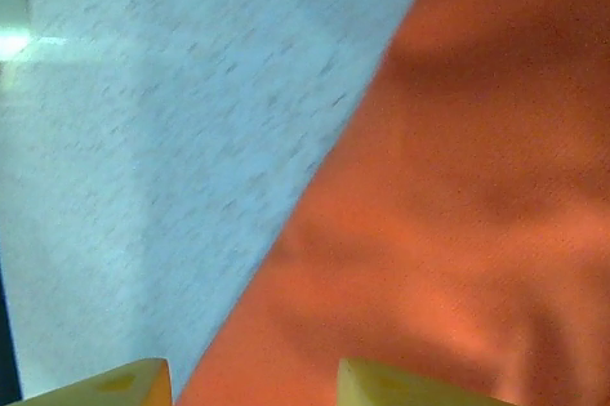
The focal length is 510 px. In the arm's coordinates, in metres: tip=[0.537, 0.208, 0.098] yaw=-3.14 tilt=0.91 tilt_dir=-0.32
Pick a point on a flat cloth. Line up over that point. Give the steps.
Flat cloth: pixel (502, 204)
Where the gripper would land: (471, 279)
Gap right in the image ≈ 0.007 m
Gap up in the image ≈ 0.023 m
Image right, in the arm's axes = (cos(yaw), sin(yaw)) = (cos(-3.14), sin(-3.14)) = (-1.000, -0.002)
Image up, in the arm's axes = (-sin(yaw), cos(yaw)) = (0.002, -1.000)
Move = gap right × image right + gap up × image up = 0.007 × (-1.000, -0.002) + 0.023 × (0.002, -1.000) = (-0.007, -0.023) m
Goal = tip + move = (0.537, 0.208) + (-0.007, -0.023) = (0.530, 0.185) m
Length of the move = √((-0.007)² + (-0.023)²) = 0.024 m
Lined up before moving (within 0.02 m)? 0.024 ≥ 0.02, so no
